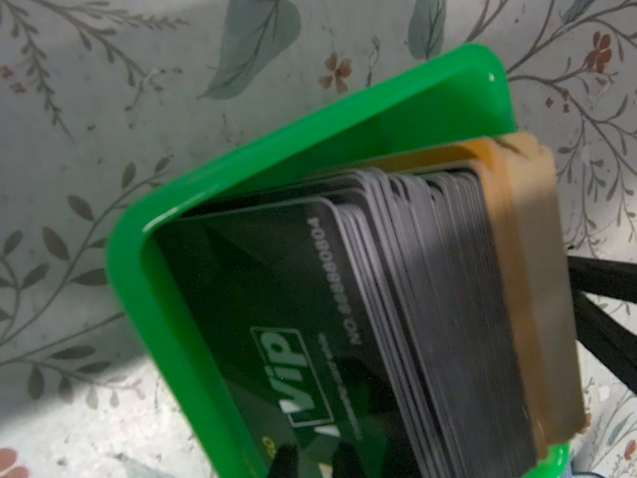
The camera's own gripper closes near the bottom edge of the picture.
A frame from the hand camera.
(1) Sideways distance, fingertips to the credit cards at column 451, row 317, in centimeters? Round it. Positive means right.
Solution: 3
(2) Tell me the horizontal and vertical moves to align the end effector with the dark card at column 276, row 317. [centimeters] Round it. Use signs: + is right and down.
Solution: (-1, -3)
(3) in the cam frame, jaws up or down toward the credit cards at column 451, row 317
Solution: up
